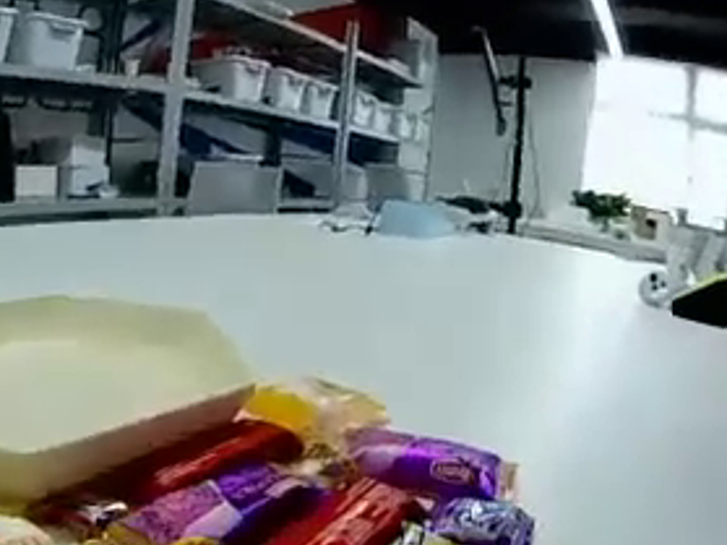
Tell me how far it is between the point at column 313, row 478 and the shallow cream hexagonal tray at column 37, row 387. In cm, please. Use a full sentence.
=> distance from the point at column 313, row 478 to the shallow cream hexagonal tray at column 37, row 387 is roughly 15.9cm
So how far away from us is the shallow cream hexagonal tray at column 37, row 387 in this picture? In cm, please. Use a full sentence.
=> From the look of it, the shallow cream hexagonal tray at column 37, row 387 is 25.0cm from the camera.
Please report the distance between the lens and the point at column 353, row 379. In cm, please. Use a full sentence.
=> The camera depth at the point at column 353, row 379 is 34.3cm.
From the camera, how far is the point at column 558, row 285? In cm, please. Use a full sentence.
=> The distance between the lens and the point at column 558, row 285 is 84.5cm.
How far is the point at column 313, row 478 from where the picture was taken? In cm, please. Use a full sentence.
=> From the look of it, the point at column 313, row 478 is 21.1cm from the camera.
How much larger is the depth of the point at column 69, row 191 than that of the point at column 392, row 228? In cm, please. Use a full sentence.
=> Subtracting the depth of the point at column 392, row 228 from that of the point at column 69, row 191 gives 94.3cm.
